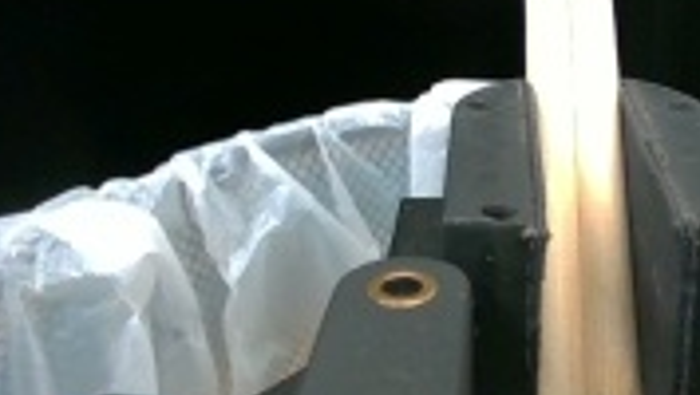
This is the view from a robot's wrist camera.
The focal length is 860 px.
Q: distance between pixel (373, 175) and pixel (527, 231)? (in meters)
0.174 meters.
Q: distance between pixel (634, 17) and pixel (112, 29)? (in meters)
0.927 meters.
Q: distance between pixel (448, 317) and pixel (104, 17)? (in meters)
1.286 meters.
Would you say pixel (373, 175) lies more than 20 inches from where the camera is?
No.
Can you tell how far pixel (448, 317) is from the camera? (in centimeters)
6.7 centimeters.
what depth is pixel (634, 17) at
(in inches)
61.6 inches.
